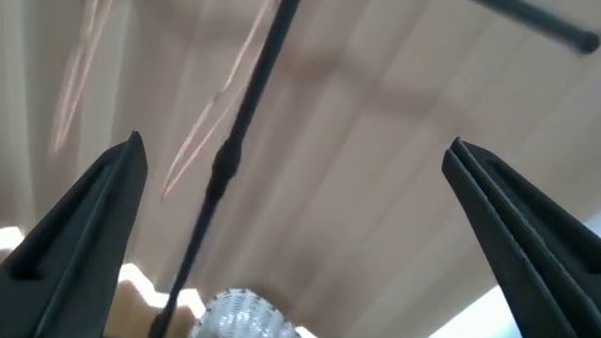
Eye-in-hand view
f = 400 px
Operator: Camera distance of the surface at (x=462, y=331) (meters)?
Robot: ~1.042 metres
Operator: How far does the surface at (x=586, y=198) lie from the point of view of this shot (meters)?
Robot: ~0.906 metres
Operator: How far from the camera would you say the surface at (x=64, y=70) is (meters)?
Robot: ~0.760 metres
